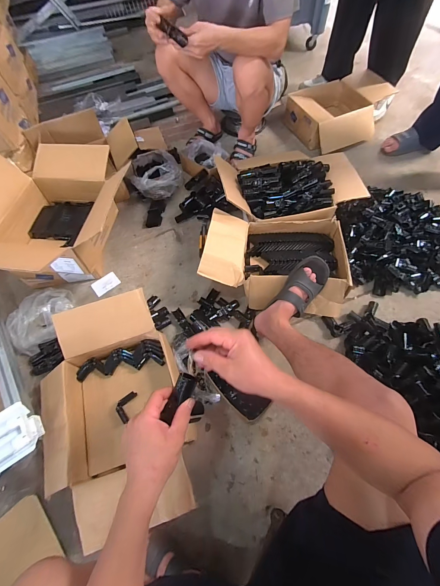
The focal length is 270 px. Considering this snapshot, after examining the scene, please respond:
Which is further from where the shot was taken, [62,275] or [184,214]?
[184,214]

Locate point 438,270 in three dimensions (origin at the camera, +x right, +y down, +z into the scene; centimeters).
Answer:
(76.5, -7.9, 94.0)

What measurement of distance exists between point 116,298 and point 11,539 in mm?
720

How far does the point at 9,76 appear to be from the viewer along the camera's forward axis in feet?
3.65

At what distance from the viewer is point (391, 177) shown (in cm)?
120.9

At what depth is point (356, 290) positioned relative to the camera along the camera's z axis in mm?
959

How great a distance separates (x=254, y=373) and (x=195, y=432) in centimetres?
52.5

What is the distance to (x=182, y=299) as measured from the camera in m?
0.98

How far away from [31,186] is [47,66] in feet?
5.31

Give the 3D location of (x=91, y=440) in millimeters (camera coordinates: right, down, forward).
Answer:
(-368, 422, 775)

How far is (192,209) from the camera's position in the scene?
1.12 metres

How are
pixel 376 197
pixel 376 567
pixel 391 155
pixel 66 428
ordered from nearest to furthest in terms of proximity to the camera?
pixel 376 567
pixel 66 428
pixel 376 197
pixel 391 155

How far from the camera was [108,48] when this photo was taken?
2.08 m

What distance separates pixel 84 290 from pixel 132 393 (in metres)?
0.47

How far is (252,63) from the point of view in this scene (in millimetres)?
946

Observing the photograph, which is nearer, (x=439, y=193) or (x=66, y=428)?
(x=66, y=428)

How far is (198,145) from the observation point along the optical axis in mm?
1274

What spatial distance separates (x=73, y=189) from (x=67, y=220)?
12.0 cm

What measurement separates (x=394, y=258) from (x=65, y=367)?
3.656 ft

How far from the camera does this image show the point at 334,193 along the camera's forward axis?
0.98 meters

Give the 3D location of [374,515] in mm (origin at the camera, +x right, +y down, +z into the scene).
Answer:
(241, 347, 422)

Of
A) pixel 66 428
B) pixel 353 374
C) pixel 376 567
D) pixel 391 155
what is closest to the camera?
pixel 376 567

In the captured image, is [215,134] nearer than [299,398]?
No
